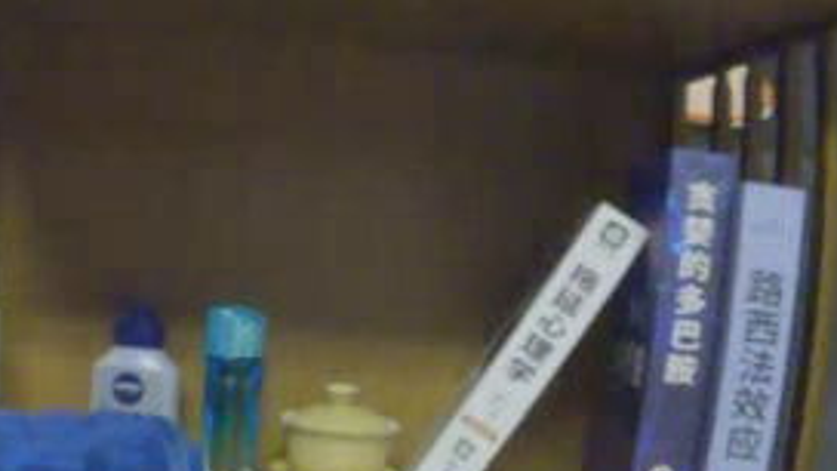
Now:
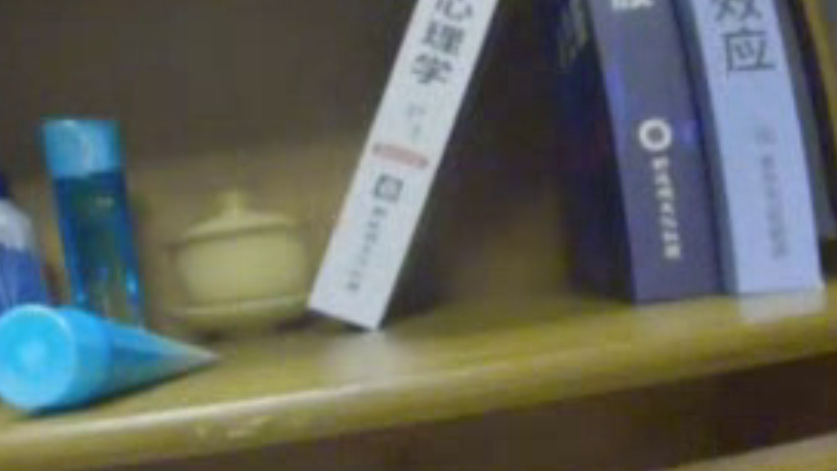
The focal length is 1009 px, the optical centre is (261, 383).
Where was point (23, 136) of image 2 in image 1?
[188, 306]
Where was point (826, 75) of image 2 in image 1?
[799, 447]
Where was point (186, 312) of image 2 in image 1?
out of view
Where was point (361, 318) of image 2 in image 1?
out of view
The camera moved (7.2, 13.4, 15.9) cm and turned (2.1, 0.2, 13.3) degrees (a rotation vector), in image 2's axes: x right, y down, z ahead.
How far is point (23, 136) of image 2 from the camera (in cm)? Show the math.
Match in image 1: (188, 306)
Lens distortion: too large to triangulate
Depth ≈ 59.9 cm
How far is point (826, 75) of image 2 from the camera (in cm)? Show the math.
Match in image 1: (799, 447)
Lens distortion: too large to triangulate
Depth ≈ 35.0 cm
